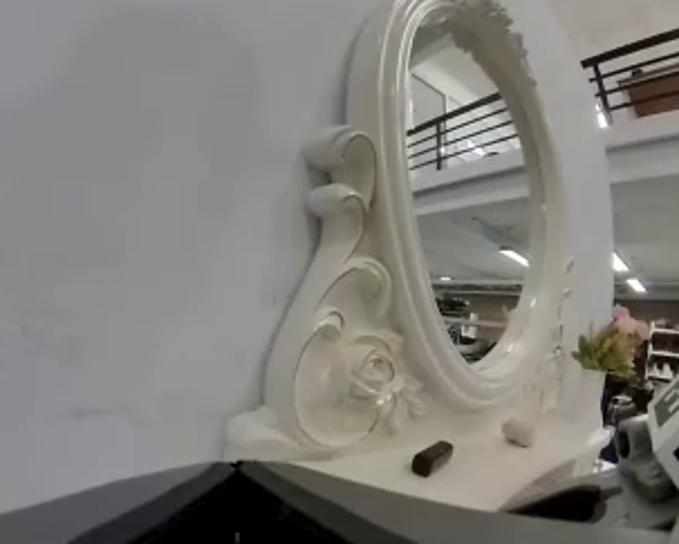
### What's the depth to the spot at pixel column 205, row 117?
28.5 cm

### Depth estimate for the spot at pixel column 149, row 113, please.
25.2 cm

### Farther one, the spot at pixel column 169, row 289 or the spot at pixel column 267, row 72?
the spot at pixel column 267, row 72

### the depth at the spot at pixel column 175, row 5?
26.7 cm

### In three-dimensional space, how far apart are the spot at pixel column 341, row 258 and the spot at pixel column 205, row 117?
18.7 cm

